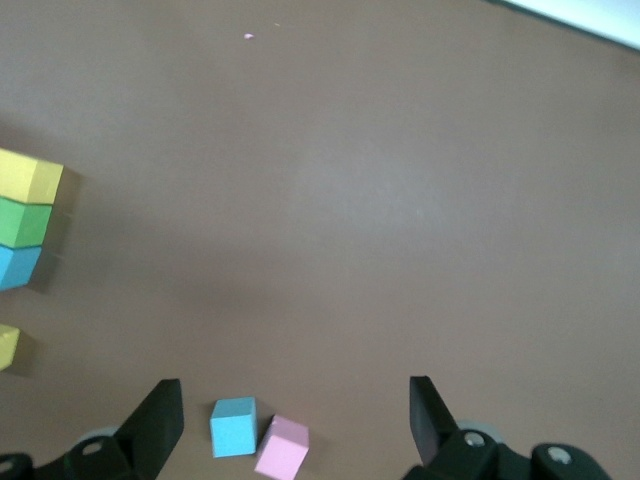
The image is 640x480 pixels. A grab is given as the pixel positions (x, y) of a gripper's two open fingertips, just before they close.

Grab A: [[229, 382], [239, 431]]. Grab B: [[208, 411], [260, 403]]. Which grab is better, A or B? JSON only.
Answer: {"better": "B", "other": "finger_hits_object"}

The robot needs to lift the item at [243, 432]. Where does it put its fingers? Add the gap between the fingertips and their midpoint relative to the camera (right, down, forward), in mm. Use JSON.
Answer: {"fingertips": [[210, 427], [263, 421]], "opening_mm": 81, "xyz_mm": [-132, 282, 593]}

